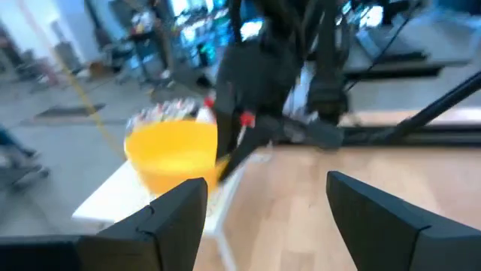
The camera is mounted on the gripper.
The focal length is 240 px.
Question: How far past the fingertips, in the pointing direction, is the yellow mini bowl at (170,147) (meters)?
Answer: 0.189 m ahead.

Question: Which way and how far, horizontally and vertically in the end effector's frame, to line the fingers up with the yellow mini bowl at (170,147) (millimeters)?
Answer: You'd move 101 mm to the left and 60 mm down.

